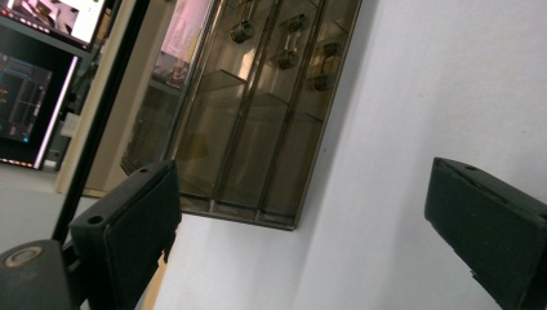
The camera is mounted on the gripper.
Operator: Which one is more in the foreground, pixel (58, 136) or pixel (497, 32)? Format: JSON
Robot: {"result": "pixel (497, 32)"}
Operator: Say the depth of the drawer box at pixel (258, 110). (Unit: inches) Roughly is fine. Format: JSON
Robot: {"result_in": 7}
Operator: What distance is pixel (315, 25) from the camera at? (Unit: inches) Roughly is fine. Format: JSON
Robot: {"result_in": 7}
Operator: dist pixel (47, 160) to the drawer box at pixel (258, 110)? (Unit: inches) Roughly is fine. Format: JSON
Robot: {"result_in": 65}
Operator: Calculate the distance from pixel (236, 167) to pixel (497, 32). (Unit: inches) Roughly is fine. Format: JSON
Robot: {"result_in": 6}
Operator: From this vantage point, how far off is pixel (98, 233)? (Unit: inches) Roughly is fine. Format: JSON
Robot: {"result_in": 2}
